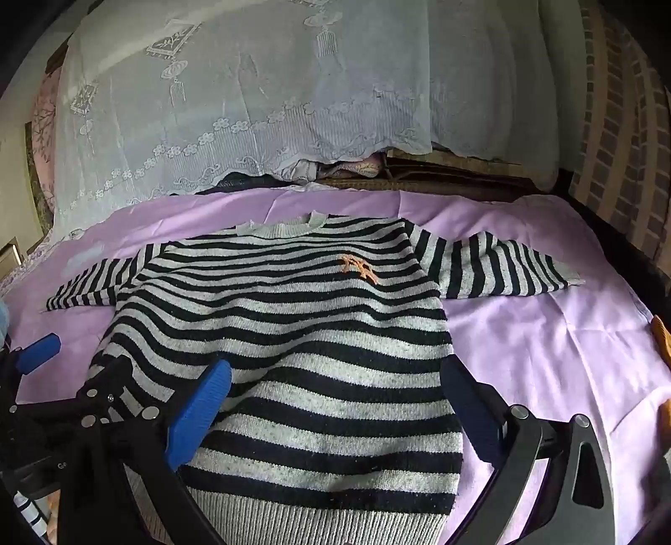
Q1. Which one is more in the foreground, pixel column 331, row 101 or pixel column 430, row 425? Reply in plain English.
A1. Pixel column 430, row 425.

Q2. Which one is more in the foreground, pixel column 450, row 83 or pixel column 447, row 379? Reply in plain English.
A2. Pixel column 447, row 379.

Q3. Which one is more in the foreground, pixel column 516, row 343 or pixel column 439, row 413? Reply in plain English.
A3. Pixel column 439, row 413.

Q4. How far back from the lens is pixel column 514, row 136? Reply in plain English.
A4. Maybe 48.6 centimeters.

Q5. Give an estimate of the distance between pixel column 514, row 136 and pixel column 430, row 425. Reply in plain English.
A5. It comes to 72.7 centimeters.

